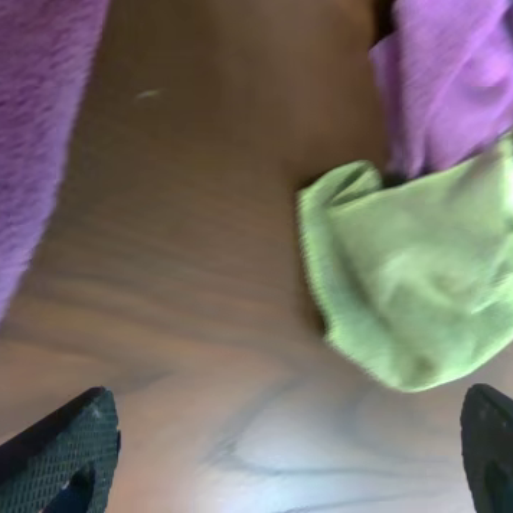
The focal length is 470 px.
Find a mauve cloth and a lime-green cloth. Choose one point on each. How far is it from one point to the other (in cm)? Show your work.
Mauve cloth: at (461, 61), depth ≈ 21.9 cm
Lime-green cloth: at (428, 251), depth ≈ 24.2 cm
Gap in the image plane ≈ 9.0 cm
Depth gap = 24.2 − 21.9 = 2.3 cm
Distance = √(gap in the image plane² + depth gap²) = √(9.0² + 2.3²) = 9.3 cm
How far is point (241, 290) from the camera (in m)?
0.200
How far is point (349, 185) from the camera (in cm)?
23.7
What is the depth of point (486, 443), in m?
0.084
